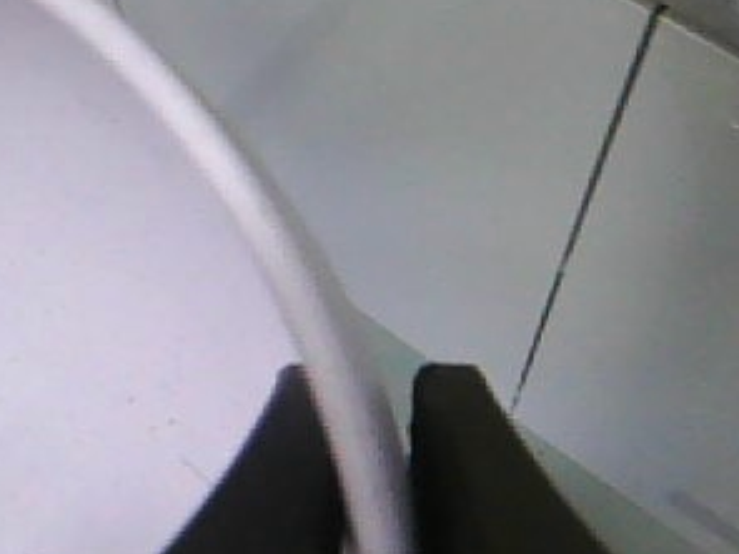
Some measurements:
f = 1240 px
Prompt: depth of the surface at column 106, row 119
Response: In camera coordinates, the surface at column 106, row 119 has a depth of 140 mm.

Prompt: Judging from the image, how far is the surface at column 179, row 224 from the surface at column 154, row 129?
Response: A string stretched from the surface at column 179, row 224 to the surface at column 154, row 129 would measure 12 mm.

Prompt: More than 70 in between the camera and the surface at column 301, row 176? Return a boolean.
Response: False

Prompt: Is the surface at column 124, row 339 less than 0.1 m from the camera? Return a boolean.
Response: False

